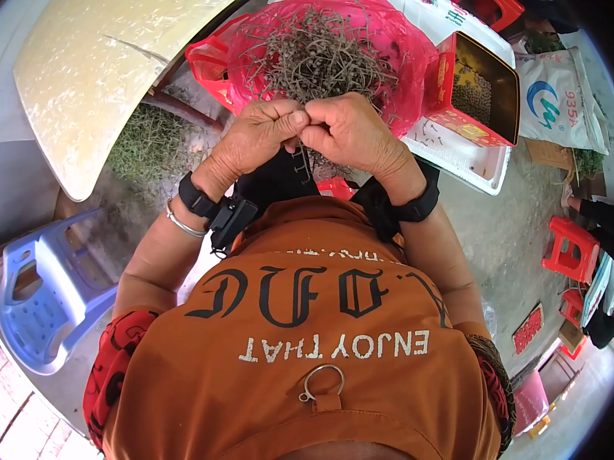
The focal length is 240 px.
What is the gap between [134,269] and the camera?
0.23 m

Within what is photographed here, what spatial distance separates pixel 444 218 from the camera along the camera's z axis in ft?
0.80

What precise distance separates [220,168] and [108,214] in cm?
118.0

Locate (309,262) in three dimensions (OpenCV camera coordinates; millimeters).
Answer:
(2, 29, 208)

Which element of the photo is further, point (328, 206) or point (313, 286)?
point (328, 206)

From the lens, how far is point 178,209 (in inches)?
9.56

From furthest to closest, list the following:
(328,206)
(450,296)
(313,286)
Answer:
(328,206), (450,296), (313,286)

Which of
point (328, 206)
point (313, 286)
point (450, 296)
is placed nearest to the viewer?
point (313, 286)

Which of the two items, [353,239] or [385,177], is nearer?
[385,177]

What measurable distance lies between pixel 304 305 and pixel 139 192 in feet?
3.63

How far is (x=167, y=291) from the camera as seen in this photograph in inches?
9.63

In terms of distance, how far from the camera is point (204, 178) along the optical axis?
0.24 m

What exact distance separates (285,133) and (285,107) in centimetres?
2.9

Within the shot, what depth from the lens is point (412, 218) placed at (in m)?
0.25

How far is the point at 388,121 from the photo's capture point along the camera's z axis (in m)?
0.35

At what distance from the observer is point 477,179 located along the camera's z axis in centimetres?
39.3

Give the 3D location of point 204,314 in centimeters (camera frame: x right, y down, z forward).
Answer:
(-7.7, 6.5, 15.9)

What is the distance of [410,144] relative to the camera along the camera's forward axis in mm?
388

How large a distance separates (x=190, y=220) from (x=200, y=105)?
2.646ft

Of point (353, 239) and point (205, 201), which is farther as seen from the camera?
point (353, 239)

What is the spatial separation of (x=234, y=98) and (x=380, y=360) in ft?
1.42

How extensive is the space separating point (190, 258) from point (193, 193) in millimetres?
88

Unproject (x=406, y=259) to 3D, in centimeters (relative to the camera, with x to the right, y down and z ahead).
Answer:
(13.2, 3.8, 29.1)
